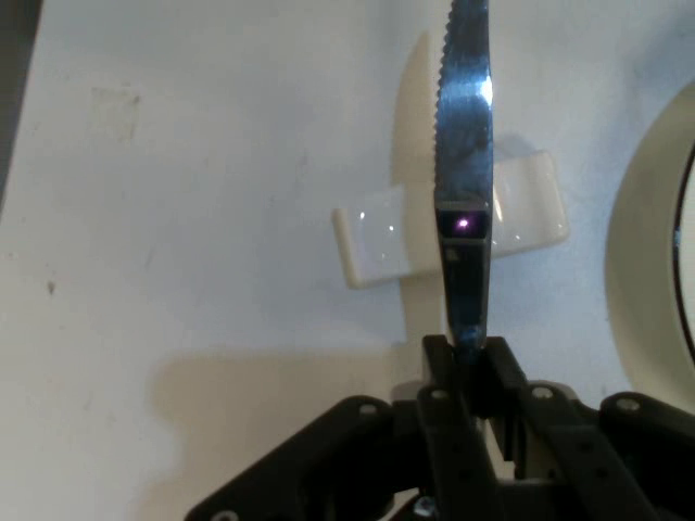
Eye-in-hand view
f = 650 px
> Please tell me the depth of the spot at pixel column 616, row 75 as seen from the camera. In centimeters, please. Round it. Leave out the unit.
24
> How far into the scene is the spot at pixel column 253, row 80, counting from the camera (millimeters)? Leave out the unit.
249
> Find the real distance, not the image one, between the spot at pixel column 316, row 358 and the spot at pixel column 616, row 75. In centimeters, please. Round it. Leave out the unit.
15
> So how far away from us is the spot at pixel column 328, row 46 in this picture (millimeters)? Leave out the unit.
248
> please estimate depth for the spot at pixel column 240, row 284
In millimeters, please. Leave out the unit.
244
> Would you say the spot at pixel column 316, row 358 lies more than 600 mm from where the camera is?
Nope.
